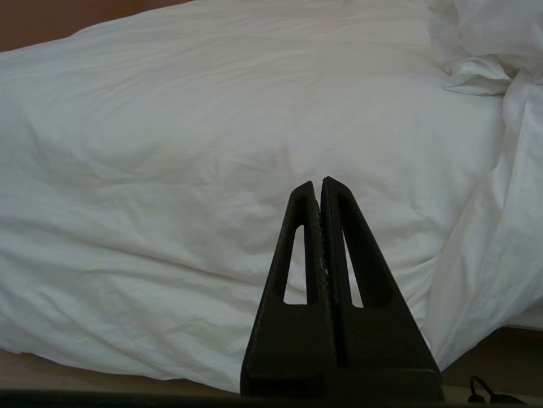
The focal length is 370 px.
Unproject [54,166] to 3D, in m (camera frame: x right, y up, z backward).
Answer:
(-0.312, 0.054, -0.538)

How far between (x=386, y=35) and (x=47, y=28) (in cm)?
178.0

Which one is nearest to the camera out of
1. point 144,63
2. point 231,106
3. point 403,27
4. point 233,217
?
point 233,217

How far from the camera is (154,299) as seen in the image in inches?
21.21

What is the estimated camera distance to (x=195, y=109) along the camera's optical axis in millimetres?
537

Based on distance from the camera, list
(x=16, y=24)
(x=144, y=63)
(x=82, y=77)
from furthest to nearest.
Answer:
1. (x=16, y=24)
2. (x=144, y=63)
3. (x=82, y=77)

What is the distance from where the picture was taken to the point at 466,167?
1.445 ft

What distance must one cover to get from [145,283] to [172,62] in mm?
414

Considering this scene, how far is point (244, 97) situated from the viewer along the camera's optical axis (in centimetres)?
55.1

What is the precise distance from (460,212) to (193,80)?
1.482 feet

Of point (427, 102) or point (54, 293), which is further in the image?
point (54, 293)

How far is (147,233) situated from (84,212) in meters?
0.10

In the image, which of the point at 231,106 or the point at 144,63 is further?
the point at 144,63

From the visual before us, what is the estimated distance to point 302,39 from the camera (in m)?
0.86

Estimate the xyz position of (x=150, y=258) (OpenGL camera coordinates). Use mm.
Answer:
(-170, -76, -524)

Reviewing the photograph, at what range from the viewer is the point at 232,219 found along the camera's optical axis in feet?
1.60

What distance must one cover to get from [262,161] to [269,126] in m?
0.05

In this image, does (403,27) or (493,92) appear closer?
(493,92)

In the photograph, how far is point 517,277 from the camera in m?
0.42

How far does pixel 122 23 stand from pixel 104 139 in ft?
2.17

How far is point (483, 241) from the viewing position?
0.41 meters

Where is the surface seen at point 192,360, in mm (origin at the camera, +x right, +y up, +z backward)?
(-114, -227, -534)

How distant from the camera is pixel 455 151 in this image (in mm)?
449
